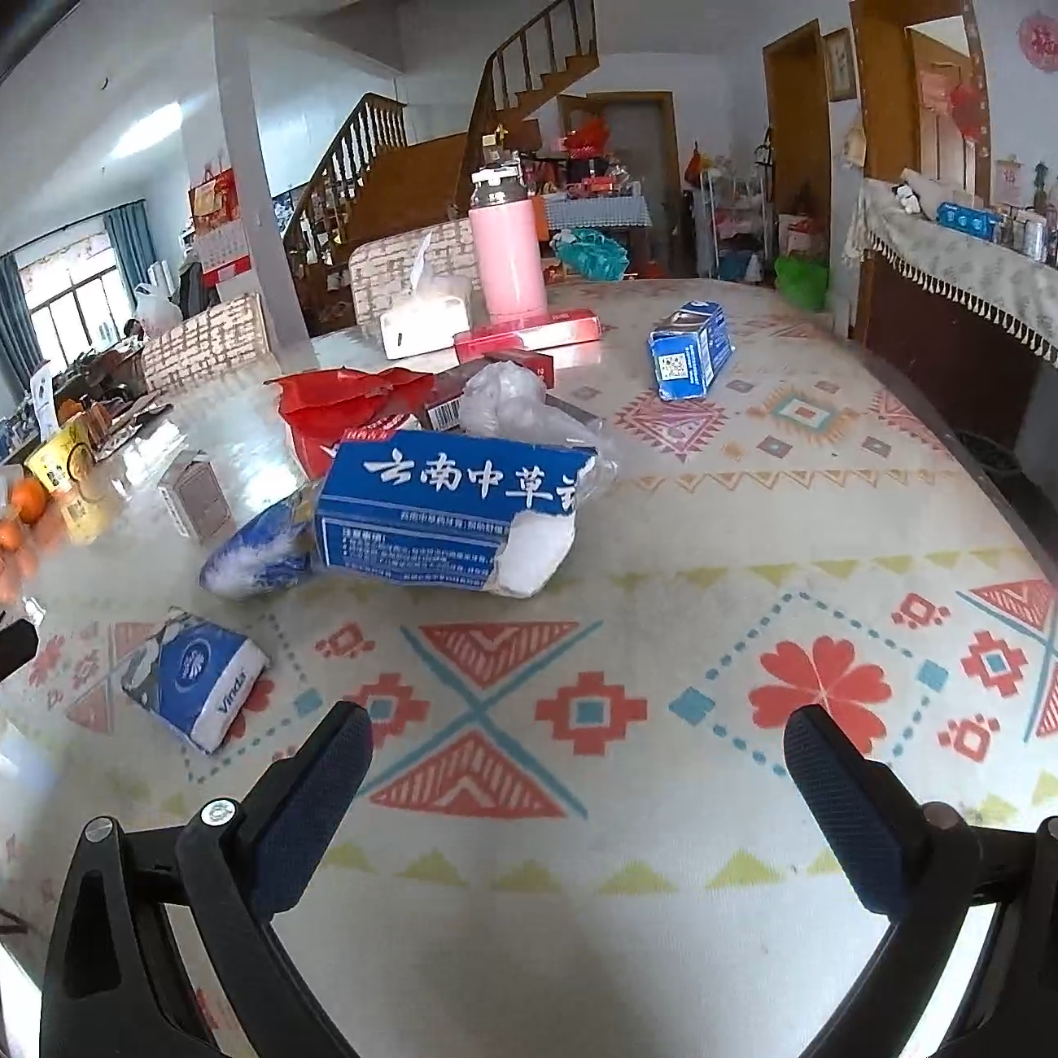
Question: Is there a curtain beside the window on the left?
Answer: Yes, a blue-green curtain hangs beside the window.

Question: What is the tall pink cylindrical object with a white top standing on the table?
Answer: A thermos or drink bottle

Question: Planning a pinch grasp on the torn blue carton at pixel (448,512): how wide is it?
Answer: Roughly 62mm.

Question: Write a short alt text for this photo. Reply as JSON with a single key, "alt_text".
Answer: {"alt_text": "A robot gripper's two black fingers over a patterned tabletop cluttered with boxes, packets and a flask, with a wooden staircase in the background."}

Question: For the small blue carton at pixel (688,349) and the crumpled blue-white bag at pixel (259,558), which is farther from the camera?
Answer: The small blue carton.

